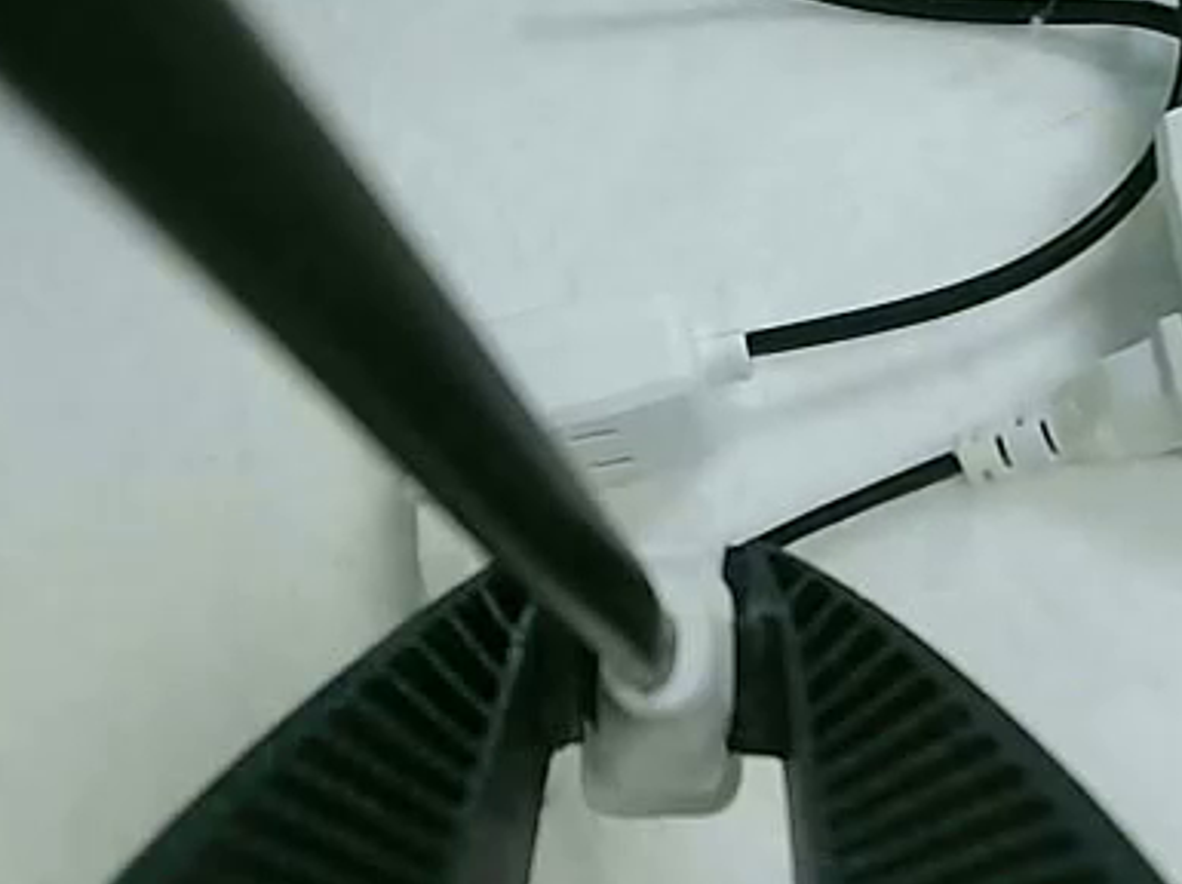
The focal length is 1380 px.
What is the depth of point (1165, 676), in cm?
19.6
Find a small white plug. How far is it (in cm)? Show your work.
Position in the image: (618, 376)
Edges: (608, 302), (651, 475)
Apparent size = √((651 − 608)² + (475 − 302)²) = 178 px
Real size ≈ 3.0 cm
Depth = focal length × real size / apparent size = 1380 × 3.0 / 178 = 23.3 cm
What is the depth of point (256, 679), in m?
0.23
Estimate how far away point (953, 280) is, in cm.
23.5
